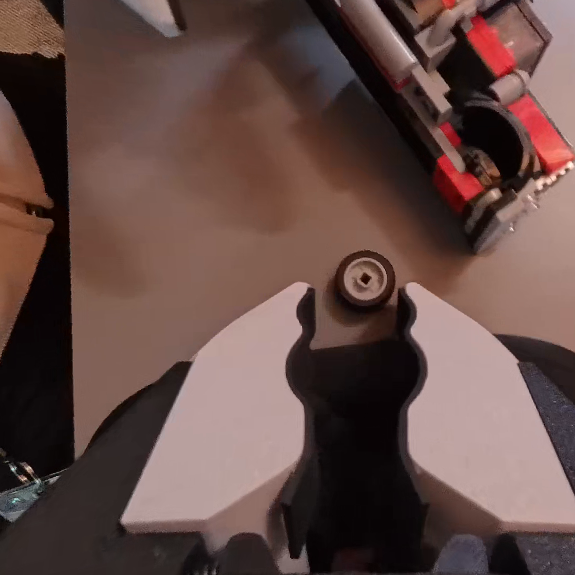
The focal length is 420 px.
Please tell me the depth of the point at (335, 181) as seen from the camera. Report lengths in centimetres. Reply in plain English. Relative to the camera, the point at (335, 181) sits at a depth of 16.2 cm.
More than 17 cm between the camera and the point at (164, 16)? no
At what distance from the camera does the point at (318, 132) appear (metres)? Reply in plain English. Relative to the camera, the point at (318, 132) sits at a depth of 0.167 m.
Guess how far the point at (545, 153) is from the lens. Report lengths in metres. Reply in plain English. The distance from the camera to the point at (545, 153) is 0.116 m.
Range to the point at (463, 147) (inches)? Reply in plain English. In this image, the depth of the point at (463, 147) is roughly 5.0 in.
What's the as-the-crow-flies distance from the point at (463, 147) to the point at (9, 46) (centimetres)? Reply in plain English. The point at (463, 147) and the point at (9, 46) are 133.7 cm apart.
